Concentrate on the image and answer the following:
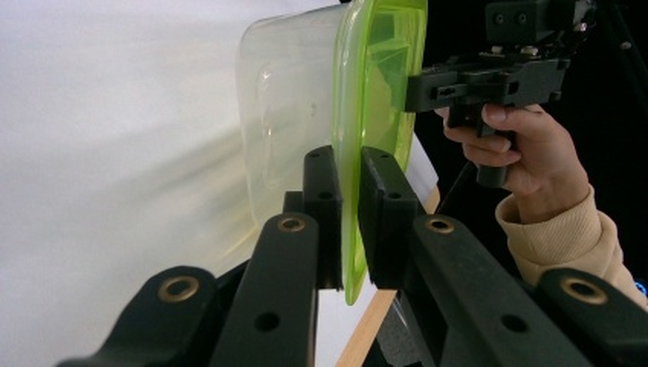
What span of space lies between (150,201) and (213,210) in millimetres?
31

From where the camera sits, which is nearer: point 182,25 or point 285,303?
point 285,303

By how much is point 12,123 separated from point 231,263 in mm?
101

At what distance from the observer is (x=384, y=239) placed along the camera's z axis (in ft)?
0.277

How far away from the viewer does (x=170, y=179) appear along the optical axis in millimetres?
157

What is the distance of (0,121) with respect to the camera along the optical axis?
11.6 centimetres

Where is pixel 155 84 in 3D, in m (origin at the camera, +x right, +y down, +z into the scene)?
(-0.087, -0.051, 0.171)

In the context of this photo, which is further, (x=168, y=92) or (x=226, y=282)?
(x=168, y=92)

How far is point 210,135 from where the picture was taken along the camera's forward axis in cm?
18.5

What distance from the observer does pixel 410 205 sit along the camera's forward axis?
0.266ft

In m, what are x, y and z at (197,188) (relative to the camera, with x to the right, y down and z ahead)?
(-0.063, 0.003, 0.166)

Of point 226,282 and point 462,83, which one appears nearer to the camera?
point 226,282

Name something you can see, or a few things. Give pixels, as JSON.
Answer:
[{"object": "container", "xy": [306, 115]}]

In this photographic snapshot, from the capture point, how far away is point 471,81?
0.715 feet

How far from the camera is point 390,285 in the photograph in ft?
0.292

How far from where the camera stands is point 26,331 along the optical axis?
0.327 feet

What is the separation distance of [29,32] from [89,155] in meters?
0.056

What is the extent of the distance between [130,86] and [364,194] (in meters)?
0.131
